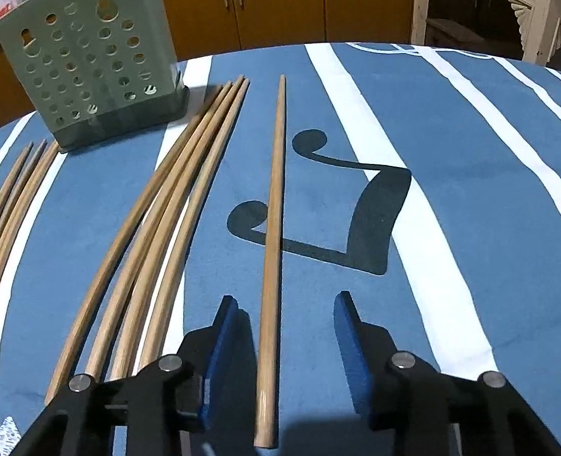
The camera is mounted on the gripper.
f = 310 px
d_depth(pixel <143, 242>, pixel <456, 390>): 9 cm
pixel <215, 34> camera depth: 114 cm
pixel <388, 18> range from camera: 111 cm
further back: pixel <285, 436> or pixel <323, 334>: pixel <323, 334>
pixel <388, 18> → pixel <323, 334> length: 147 cm
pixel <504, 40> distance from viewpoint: 82 cm
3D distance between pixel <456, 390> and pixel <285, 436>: 7 cm
